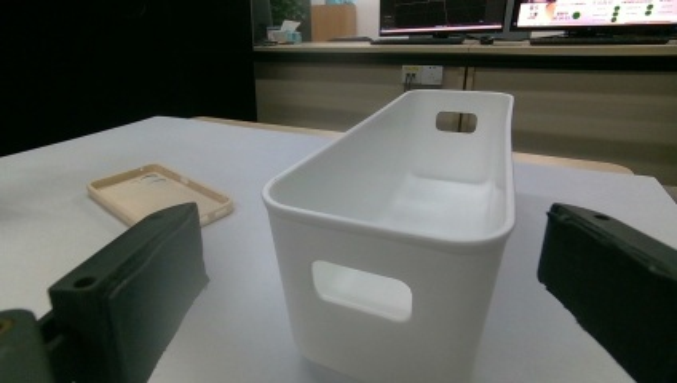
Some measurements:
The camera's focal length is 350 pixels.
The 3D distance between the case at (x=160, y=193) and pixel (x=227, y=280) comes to 184 mm.
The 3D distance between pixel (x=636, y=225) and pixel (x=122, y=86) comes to 1686 mm.
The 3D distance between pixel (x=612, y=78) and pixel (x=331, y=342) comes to 1496 mm.
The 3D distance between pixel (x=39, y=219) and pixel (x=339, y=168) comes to 309 mm.
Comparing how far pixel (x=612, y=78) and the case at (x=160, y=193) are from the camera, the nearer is the case at (x=160, y=193).
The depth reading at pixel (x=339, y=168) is 217 mm.
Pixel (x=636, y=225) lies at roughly 297 mm from the camera.
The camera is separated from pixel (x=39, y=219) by 328 mm.
